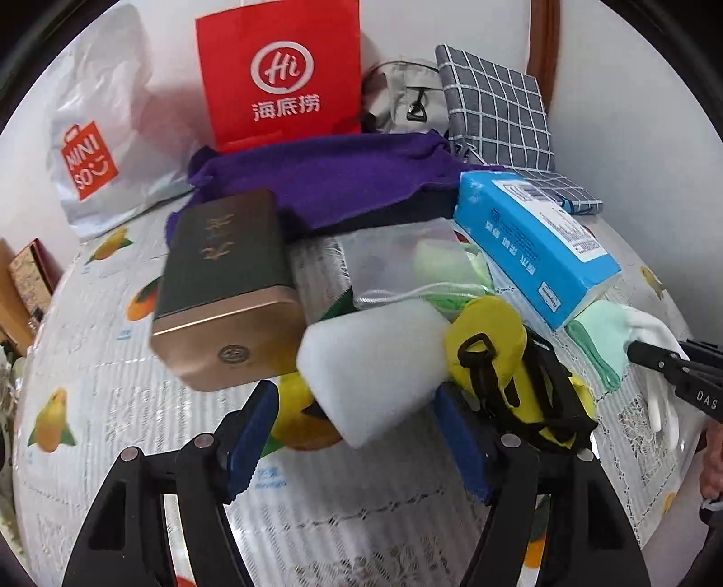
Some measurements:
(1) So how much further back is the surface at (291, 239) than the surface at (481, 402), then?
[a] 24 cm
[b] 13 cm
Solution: b
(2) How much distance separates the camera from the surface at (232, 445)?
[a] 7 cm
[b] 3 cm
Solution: a
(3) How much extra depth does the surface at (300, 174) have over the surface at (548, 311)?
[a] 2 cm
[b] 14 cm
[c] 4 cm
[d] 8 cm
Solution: b
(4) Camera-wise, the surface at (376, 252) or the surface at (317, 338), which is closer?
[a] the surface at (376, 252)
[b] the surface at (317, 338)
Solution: b
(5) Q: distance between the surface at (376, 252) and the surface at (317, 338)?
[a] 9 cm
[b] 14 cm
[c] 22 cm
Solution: b
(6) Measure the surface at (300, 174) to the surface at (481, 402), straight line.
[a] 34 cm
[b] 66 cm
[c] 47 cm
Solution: a
